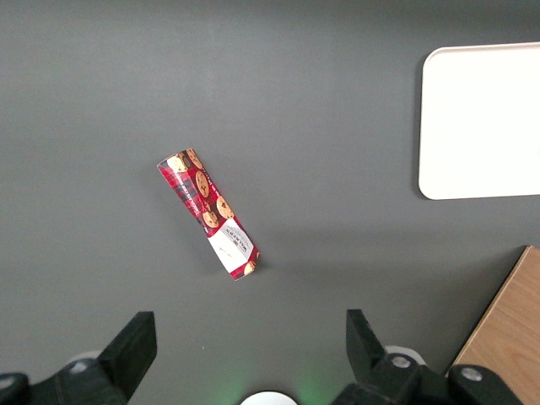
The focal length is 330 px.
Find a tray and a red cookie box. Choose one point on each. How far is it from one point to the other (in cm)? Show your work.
Tray: at (473, 127), depth: about 59.6 cm
Red cookie box: at (208, 212), depth: about 56.1 cm
Difference across the image: about 50.2 cm
Depth difference = 59.6 - 56.1 = 3.5 cm
Total distance = sqrt(difference across the image^2 + depth difference^2) = sqrt(50.2^2 + 3.5^2) = 50.3 cm
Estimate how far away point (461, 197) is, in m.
0.622
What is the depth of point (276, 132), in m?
0.601
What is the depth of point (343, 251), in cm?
64.6
